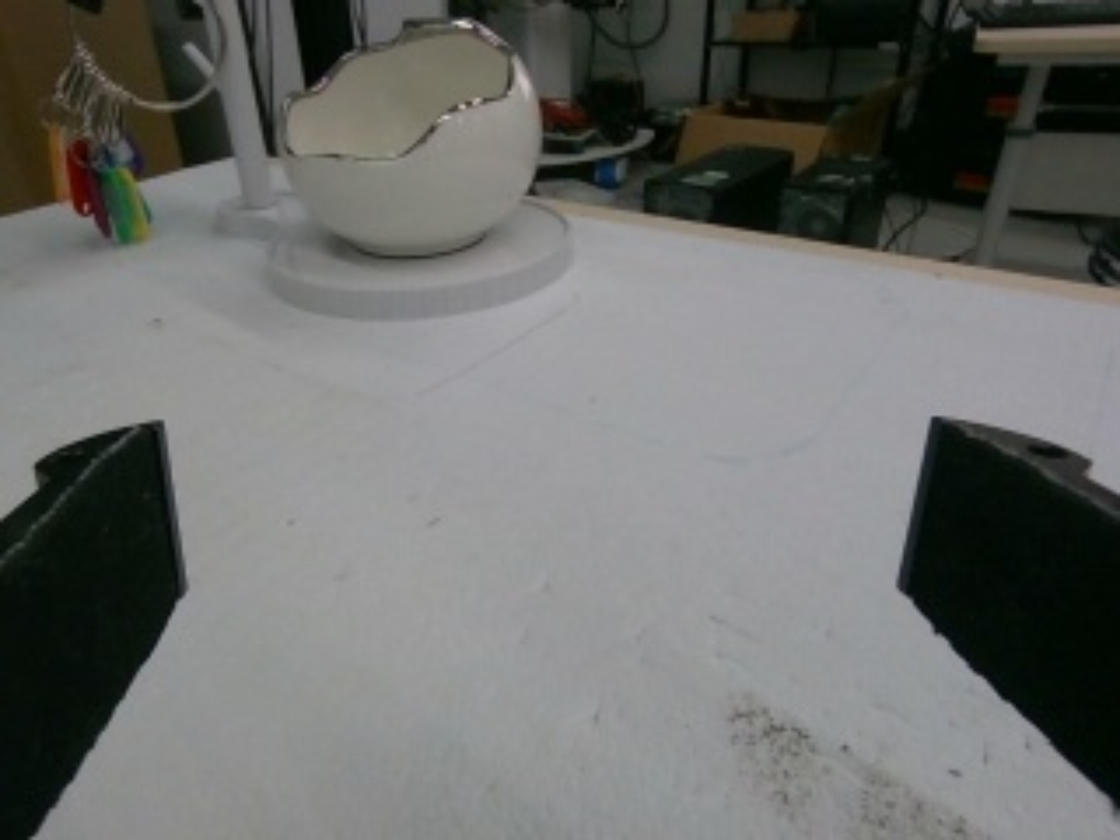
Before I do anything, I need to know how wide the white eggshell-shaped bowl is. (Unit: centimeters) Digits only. 12.1
